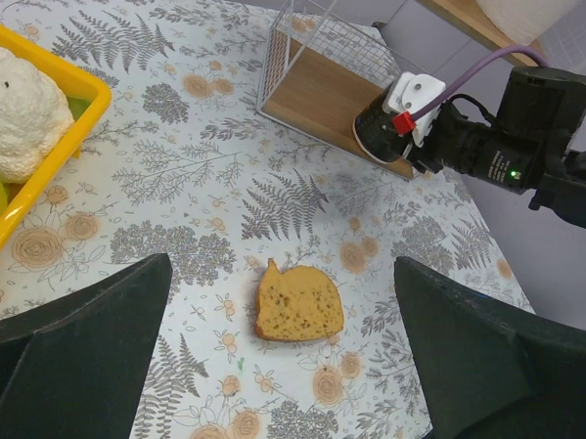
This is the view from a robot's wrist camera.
Prompt: Let me know the depth of pixel (141, 232). Roughly is fine.
Response: around 39 centimetres

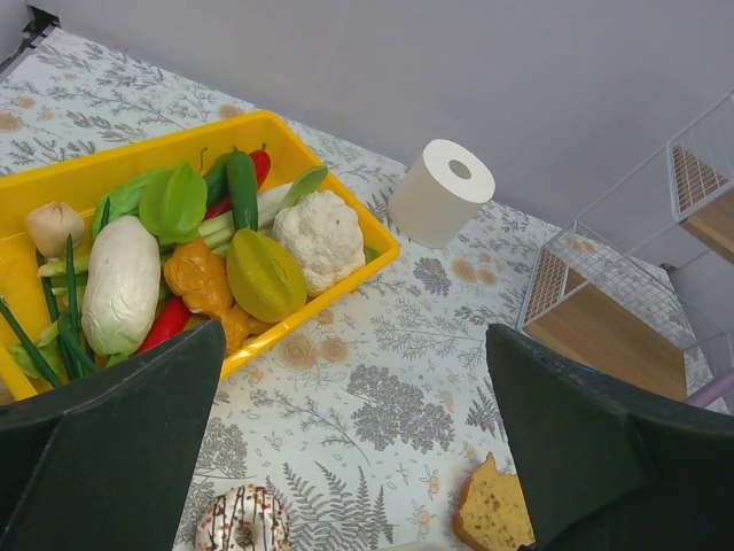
Prompt: Let me know the depth of pixel (218, 51). Roughly is fine.
Response: around 61 centimetres

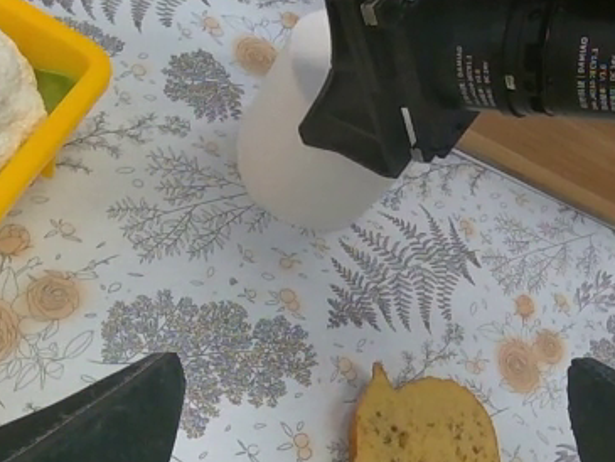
Prompt: Let me know the depth of pixel (176, 80). Roughly is fine.
Response: around 49 centimetres

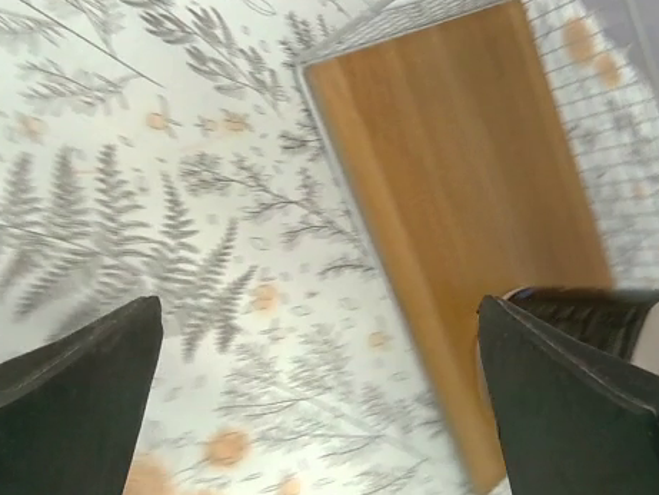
Prompt: Let me know the depth of pixel (325, 19). Roughly is fine.
Response: around 33 centimetres

